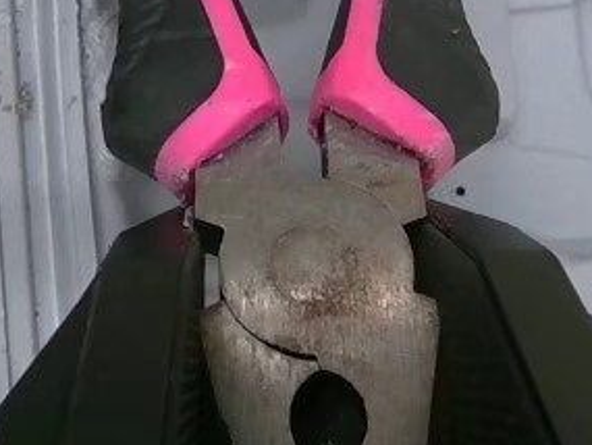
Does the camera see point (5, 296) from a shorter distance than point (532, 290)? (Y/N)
N.
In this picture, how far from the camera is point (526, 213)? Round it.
6 inches.
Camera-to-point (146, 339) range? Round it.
3 inches.
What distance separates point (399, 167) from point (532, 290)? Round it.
1 inch.
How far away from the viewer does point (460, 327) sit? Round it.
3 inches.
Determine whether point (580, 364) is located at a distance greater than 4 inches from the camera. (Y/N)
N.
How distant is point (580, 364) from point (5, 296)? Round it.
4 inches.
